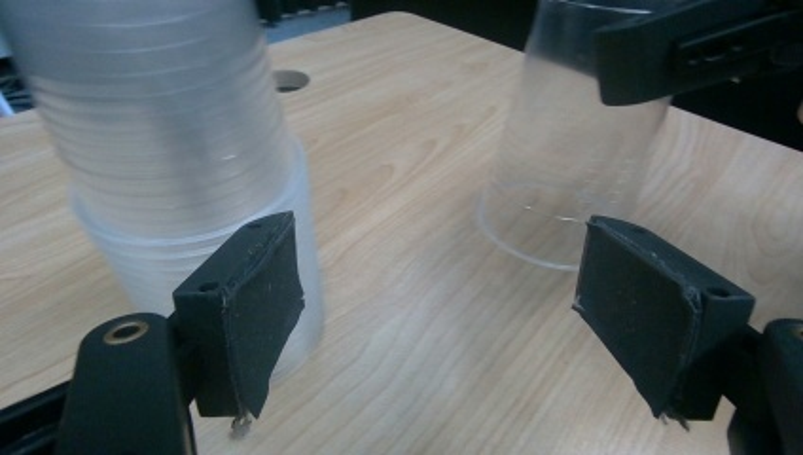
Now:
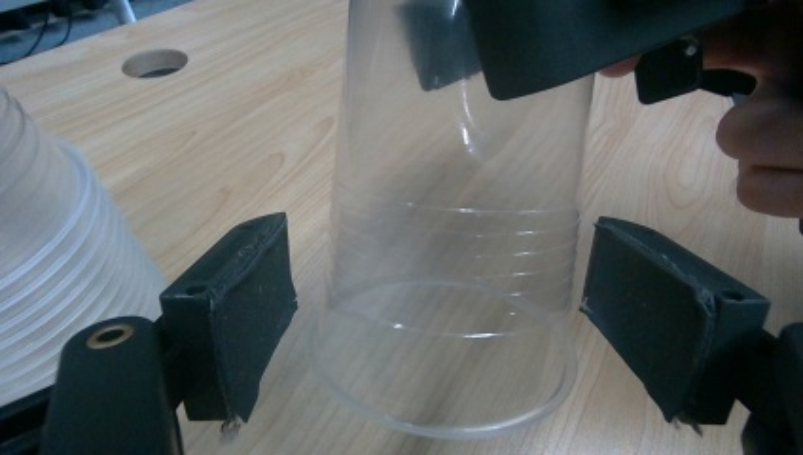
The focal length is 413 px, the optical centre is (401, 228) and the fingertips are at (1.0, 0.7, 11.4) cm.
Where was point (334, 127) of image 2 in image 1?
[437, 148]
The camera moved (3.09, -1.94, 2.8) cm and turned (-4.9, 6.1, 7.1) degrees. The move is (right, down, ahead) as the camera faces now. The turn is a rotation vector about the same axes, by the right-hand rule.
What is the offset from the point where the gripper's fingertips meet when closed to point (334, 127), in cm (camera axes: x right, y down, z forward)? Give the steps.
Match in image 1: (437, 148)
Lens distortion: small
Without the rotation = (437, 148) rotated by (4.9, -6.1, -7.1) degrees = (381, 110)
Shift in x = 381 − 334 = 47 px
Pixels from centre = 381 − 401 = -20 px
Depth = (focal length × move right − pixels from centre × move ahead) ÷ shift = (413 × 3.09 − (-20) × 2.8) ÷ 47 = (1276.17 − (-56)) ÷ 47 = 1332.17 ÷ 47 = 28.3 cm
Right of the camera = (x − centre x) × depth ÷ focal length = (334 − 401) × 28.3 ÷ 413 = -4.6 cm
Down from the camera = (y − centre y) × depth ÷ focal length = (127 − 228) × 28.3 ÷ 413 = -6.9 cm
From the fingertips = (right, down, depth) − fingertips = (-4.6, -6.9, 28.3) − (1.0, 0.7, 11.4) = (-5.6, -7.6, 16.9) cm
Is that point where the fingertips would close? no
